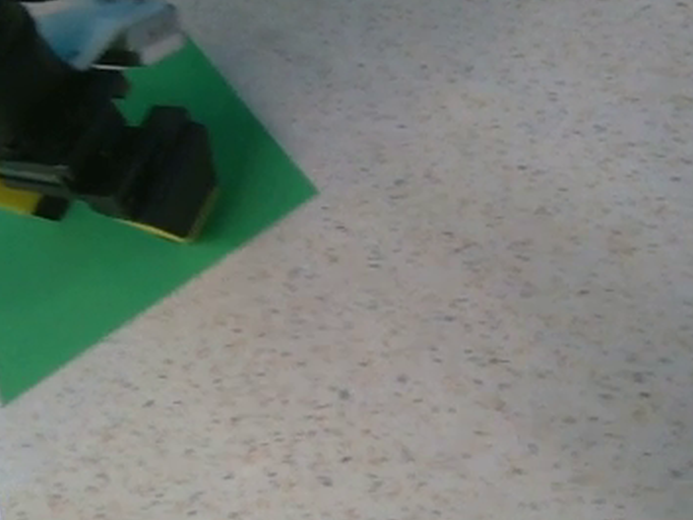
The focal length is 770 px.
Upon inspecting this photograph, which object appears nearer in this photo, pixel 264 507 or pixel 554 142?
pixel 264 507

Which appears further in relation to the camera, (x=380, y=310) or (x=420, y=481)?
(x=380, y=310)

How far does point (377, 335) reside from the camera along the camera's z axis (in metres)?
0.36

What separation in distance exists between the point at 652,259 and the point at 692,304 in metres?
0.03

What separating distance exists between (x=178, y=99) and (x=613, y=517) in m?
0.35

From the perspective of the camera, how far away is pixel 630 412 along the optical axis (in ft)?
1.00

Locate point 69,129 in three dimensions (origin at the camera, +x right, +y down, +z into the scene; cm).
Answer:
(-12.4, -5.9, 34.4)

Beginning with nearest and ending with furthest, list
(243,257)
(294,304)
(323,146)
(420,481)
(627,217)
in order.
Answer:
(420,481)
(627,217)
(294,304)
(243,257)
(323,146)

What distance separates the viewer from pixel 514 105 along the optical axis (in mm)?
409

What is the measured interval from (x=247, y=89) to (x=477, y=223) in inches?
7.24

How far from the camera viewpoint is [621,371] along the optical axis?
31.6 cm

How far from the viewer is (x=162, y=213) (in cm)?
36.2

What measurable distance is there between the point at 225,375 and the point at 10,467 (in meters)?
0.11

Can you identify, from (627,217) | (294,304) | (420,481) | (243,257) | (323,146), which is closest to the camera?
(420,481)

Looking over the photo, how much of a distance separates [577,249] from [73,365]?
257 mm

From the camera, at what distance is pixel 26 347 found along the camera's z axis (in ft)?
1.35

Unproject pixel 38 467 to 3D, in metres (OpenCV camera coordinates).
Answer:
(-0.146, 0.098, 0.370)

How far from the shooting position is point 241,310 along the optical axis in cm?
38.6

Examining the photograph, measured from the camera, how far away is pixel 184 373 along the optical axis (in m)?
0.38

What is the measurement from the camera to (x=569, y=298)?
1.114 feet

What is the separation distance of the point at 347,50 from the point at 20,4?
7.88 inches

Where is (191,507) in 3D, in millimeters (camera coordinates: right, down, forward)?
(-67, 106, 337)

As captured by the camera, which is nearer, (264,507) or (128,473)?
(264,507)
